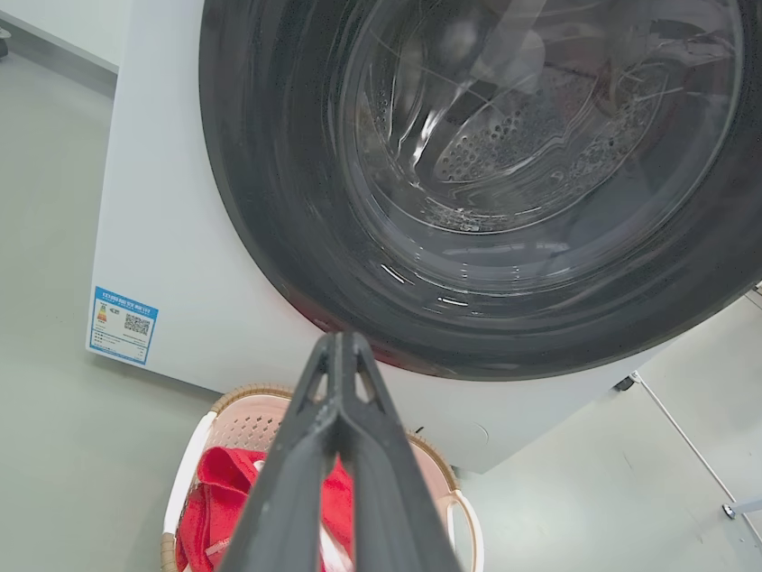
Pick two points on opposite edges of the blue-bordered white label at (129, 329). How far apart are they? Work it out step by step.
Physical size ≈ 7.1 cm
Opposite edges: (92, 316), (152, 337)
Apparent size = √((152 - 92)² + (337 - 316)²) = 64 px
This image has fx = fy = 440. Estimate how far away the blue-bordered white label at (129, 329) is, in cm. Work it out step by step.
Distance from the camera = focal length × physical size / apparent size = 440 × 7.1 / 64 = 48.8 cm
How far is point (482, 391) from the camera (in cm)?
55.4
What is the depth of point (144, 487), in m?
0.51
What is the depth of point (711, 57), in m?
0.29
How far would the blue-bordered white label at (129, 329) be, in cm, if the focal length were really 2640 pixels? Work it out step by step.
Distance from the camera = focal length × physical size / apparent size = 2640 × 7.1 / 64 = 292.9 cm
